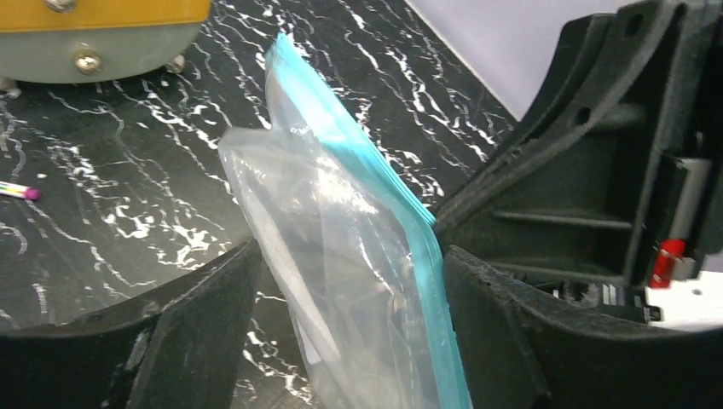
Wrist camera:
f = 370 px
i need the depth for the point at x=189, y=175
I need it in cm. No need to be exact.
It's about 39 centimeters away.

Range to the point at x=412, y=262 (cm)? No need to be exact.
Maybe 15 centimeters.

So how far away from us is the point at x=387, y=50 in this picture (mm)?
Roughly 554 millimeters from the viewpoint.

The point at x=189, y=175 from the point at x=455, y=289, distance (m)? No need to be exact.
Straight line: 0.34 meters.

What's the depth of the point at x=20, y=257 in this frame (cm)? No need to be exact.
That's 32 centimeters.

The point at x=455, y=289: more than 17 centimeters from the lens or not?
No

